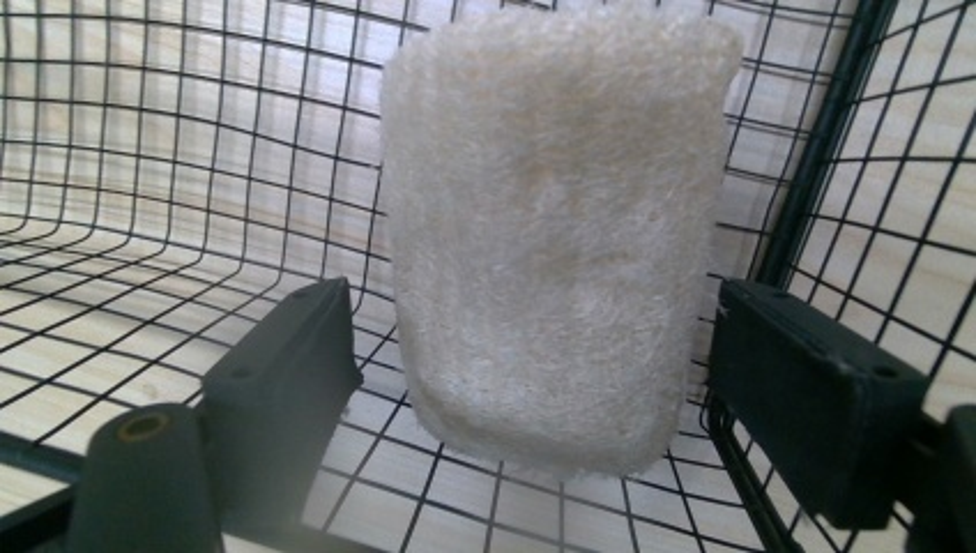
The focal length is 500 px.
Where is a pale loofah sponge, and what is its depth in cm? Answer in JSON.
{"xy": [553, 127], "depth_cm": 7.2}
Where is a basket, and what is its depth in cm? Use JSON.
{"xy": [192, 167], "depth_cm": 15.4}
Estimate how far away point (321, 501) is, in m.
0.174
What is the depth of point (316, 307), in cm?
8.6
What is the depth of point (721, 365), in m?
0.095
